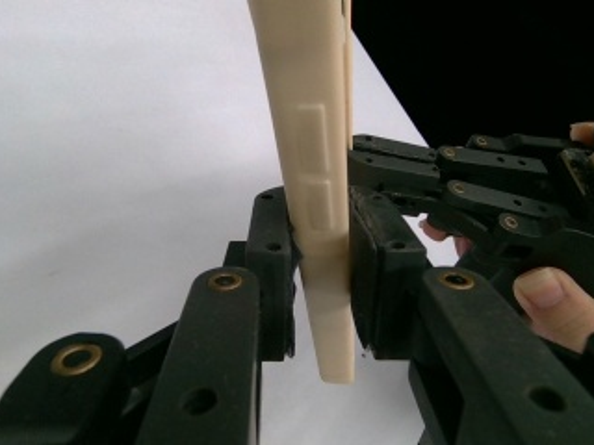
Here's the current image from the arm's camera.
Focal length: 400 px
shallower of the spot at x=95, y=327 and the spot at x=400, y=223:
The spot at x=400, y=223.
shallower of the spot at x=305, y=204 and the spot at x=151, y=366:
The spot at x=151, y=366.
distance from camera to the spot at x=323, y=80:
0.073m.
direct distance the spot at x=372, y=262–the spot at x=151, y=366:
0.046m.
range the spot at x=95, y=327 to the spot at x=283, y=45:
0.152m.
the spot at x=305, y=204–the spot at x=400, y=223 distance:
0.023m.
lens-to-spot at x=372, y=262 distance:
0.084m.
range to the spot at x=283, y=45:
0.068m.
